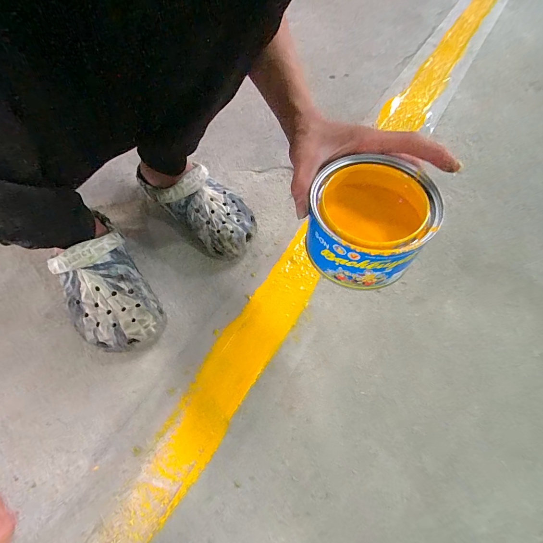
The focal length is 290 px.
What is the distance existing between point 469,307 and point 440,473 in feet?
0.81

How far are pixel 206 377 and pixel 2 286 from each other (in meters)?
0.36

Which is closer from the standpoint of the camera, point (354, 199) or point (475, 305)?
point (354, 199)

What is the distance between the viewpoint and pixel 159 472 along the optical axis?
1.129 ft

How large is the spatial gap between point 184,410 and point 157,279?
20.2cm

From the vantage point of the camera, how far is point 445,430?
0.38 m

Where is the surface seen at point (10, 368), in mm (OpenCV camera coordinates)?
(-357, 133, 389)

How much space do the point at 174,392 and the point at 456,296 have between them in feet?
1.52

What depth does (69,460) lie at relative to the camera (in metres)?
0.34

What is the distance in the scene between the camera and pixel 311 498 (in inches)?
13.28

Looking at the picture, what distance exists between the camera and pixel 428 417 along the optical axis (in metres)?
0.39

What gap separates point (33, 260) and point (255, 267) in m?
0.36

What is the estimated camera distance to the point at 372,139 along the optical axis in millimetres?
263

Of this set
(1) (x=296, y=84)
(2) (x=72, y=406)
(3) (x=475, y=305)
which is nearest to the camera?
(1) (x=296, y=84)

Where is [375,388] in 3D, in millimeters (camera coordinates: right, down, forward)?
(148, 167, 406)

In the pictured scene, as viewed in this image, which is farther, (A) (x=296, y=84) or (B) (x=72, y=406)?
(B) (x=72, y=406)

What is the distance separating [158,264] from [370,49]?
0.88 metres

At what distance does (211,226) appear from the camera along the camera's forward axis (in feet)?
1.47

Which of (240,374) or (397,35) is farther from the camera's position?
(397,35)

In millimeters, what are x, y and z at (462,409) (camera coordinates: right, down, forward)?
(265, 192, 396)

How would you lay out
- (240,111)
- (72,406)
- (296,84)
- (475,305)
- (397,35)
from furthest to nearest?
(397,35) > (240,111) > (475,305) > (72,406) > (296,84)

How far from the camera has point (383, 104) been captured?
699mm

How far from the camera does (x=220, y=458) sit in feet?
1.16
